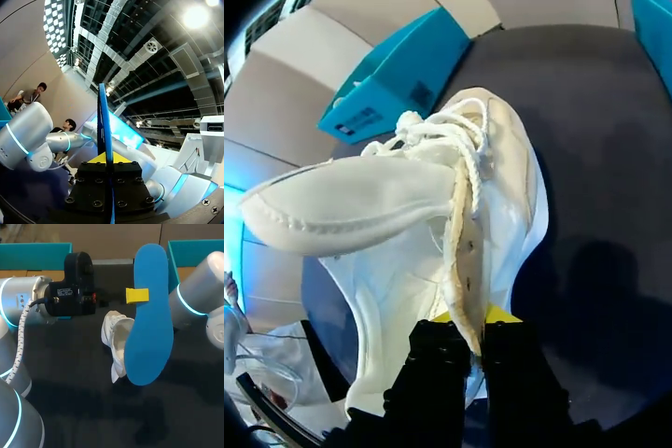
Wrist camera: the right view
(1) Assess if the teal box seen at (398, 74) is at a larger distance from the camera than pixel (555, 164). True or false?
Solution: true
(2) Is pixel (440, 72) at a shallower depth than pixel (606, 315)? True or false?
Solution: false
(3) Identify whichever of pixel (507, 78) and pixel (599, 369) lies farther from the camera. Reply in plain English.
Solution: pixel (507, 78)
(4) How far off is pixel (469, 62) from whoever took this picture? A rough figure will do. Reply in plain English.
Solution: I'd say 316 millimeters.
